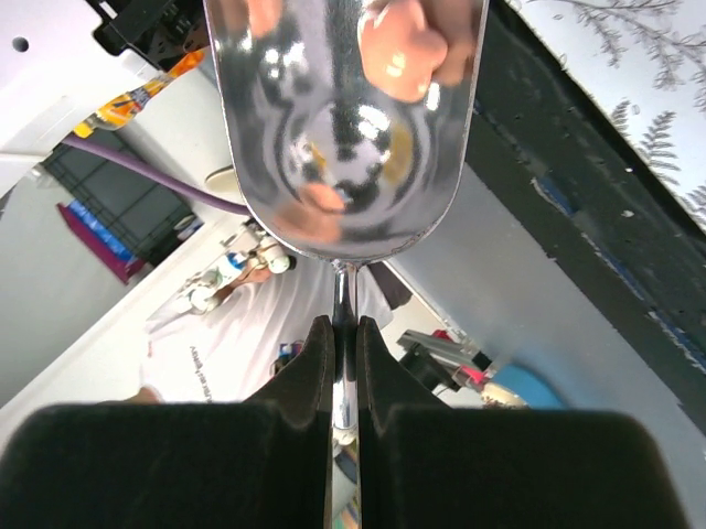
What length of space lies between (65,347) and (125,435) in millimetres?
2640

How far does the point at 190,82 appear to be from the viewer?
2.043 m

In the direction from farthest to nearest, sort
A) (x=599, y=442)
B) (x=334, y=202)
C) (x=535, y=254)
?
1. (x=535, y=254)
2. (x=334, y=202)
3. (x=599, y=442)

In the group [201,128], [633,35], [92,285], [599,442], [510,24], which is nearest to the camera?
[599,442]

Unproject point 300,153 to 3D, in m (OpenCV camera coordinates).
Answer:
(-0.013, -0.029, 0.109)

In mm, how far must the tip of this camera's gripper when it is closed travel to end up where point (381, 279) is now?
835

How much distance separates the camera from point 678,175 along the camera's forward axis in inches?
8.49

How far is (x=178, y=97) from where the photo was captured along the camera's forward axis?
205.6cm

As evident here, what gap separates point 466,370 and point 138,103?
0.733 m

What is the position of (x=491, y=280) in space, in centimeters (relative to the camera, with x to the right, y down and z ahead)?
(15.6, 1.2, 49.1)

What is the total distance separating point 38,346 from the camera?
85.20 inches

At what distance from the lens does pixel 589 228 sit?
0.298 m

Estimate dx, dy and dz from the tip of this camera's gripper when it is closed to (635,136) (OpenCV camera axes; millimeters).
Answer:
(145, -87, 68)

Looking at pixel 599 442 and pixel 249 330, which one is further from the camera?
pixel 249 330

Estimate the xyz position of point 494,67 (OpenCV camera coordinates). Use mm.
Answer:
(84, -120, 256)

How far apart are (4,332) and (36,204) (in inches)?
25.77

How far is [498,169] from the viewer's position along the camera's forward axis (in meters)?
0.325

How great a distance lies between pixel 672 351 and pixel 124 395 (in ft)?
7.446

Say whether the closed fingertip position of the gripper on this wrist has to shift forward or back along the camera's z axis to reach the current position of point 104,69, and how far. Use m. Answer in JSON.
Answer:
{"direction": "forward", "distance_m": 0.069}

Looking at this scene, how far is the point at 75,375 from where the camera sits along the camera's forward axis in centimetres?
205.9

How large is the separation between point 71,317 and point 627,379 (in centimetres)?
248.2

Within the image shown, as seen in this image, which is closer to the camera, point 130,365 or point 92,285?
point 130,365

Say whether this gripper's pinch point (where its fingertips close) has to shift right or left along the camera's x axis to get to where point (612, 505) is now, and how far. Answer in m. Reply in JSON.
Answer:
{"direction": "right", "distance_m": 0.019}

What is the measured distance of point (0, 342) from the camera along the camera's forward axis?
2120mm

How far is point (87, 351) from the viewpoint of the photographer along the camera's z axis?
6.798 feet

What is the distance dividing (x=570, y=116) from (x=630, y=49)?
5.4 cm

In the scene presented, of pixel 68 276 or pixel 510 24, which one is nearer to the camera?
pixel 510 24
